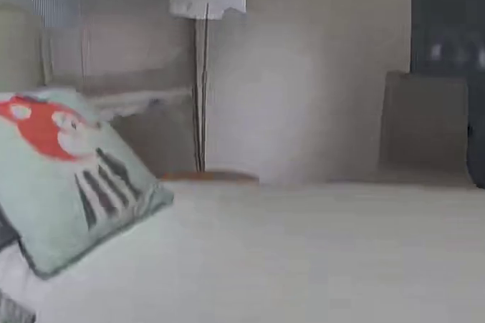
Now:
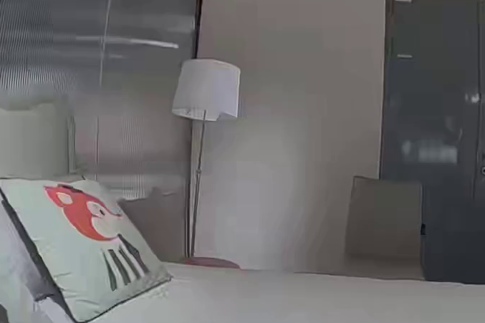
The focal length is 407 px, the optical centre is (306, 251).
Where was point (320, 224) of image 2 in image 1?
[345, 129]
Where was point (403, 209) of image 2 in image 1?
[446, 109]
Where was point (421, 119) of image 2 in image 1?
[453, 18]
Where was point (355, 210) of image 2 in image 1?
[390, 110]
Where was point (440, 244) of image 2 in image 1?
[484, 148]
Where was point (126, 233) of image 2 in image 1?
[108, 146]
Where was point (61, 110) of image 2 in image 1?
[29, 18]
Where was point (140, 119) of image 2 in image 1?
[132, 23]
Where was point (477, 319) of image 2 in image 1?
out of view
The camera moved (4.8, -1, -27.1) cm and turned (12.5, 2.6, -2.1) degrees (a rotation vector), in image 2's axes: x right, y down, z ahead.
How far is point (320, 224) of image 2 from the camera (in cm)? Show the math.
Same point in image 1: (345, 129)
Lens distortion: small
With the camera's turn undone = (345, 129) rotated by (-12.5, -2.6, 2.1) degrees = (328, 223)
Disparity in x = 328 − 320 = 8 px, too small to triangulate
Estimated depth ≈ 288.0 cm
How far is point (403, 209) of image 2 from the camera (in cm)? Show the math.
Same point in image 1: (446, 109)
Lens distortion: too large to triangulate
Estimated depth ≈ 199.9 cm
